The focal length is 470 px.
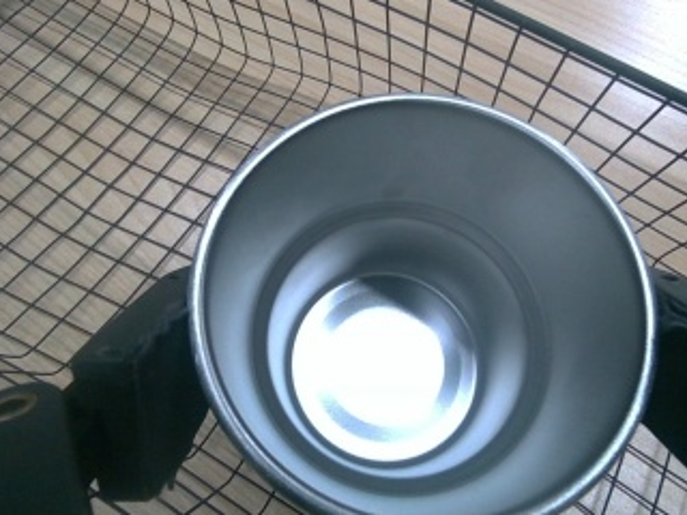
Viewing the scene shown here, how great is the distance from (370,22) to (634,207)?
0.470 feet

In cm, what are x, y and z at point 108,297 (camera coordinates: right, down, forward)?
(-8.3, 1.4, 17.0)

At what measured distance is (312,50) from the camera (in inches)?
7.83

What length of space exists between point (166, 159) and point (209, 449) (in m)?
0.112

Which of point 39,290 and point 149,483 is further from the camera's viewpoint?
point 39,290

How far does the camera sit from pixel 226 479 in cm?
14.6

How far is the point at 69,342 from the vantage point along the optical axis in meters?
0.165

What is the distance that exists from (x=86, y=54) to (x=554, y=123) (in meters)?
0.208

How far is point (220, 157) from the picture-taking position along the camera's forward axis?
191 mm

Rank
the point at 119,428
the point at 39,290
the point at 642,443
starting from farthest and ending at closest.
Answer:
the point at 39,290 > the point at 642,443 > the point at 119,428

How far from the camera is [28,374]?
0.527ft

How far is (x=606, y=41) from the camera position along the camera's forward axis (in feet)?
0.701

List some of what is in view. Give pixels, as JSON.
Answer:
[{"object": "steel cup", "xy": [520, 215]}]

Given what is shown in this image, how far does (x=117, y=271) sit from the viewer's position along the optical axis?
174 mm

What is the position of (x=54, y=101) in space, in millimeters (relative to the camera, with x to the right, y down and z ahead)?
(-121, -66, 204)

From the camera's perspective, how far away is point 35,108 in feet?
0.665

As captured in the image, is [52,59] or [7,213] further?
[52,59]

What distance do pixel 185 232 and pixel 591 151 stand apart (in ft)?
0.551
